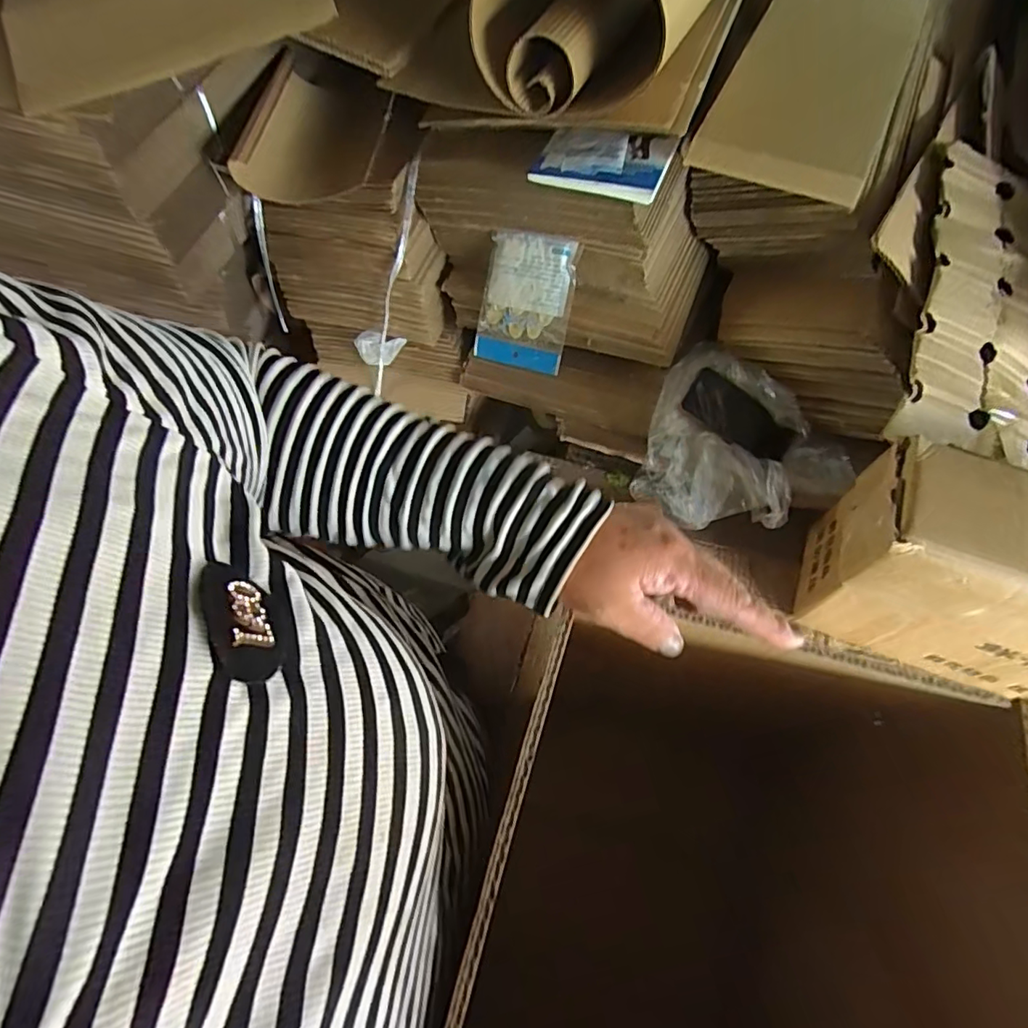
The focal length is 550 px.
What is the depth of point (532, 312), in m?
0.79
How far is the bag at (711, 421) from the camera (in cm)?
76.8
